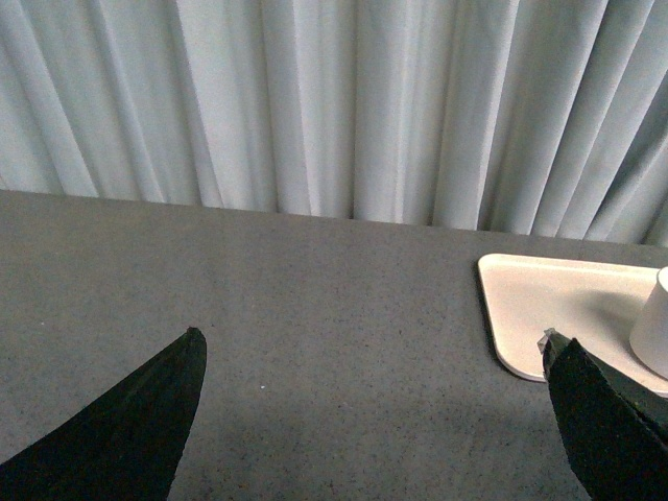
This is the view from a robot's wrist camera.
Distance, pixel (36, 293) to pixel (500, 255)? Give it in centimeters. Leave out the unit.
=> 61.6
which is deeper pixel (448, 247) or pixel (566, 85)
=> pixel (448, 247)
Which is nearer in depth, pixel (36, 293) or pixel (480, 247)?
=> pixel (36, 293)
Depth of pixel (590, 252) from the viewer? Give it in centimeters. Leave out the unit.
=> 62.1
